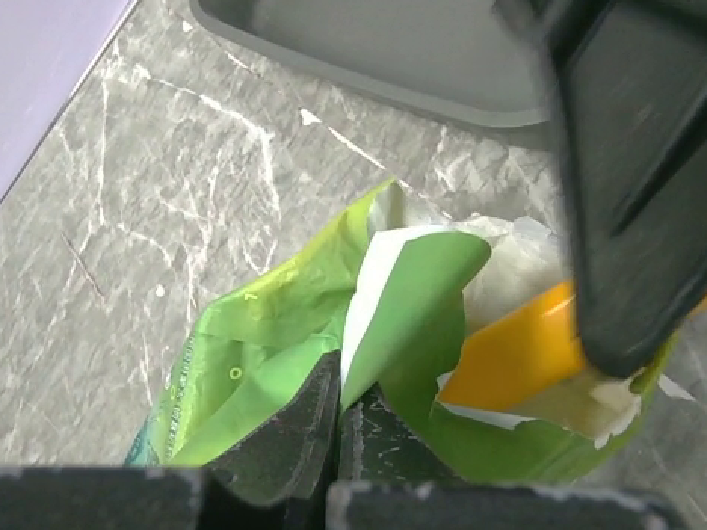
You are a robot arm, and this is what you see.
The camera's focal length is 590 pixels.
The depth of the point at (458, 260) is 0.137m.
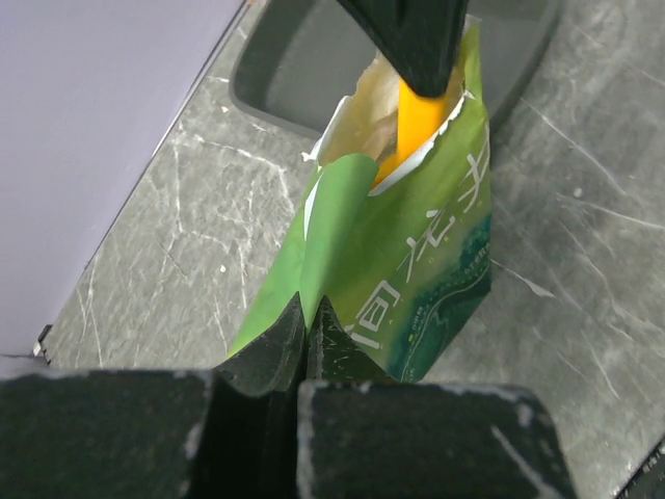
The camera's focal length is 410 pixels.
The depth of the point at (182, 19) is 0.637m.
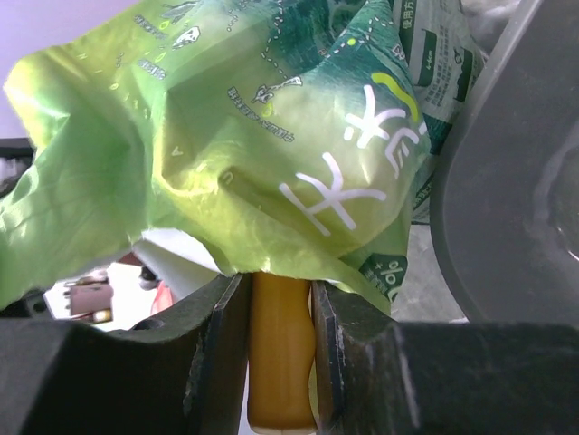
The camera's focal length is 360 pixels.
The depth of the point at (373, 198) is 0.121m.
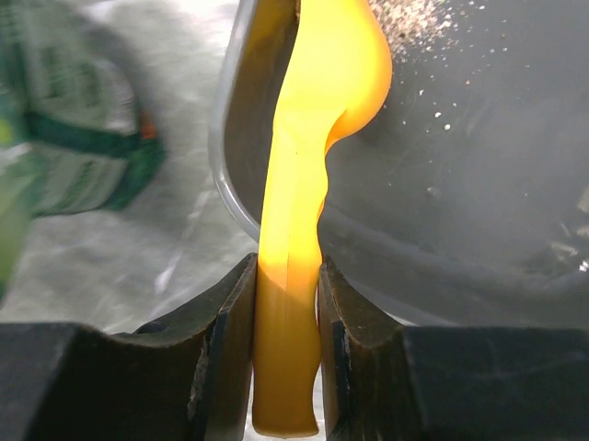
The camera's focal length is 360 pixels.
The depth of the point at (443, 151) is 0.220m.
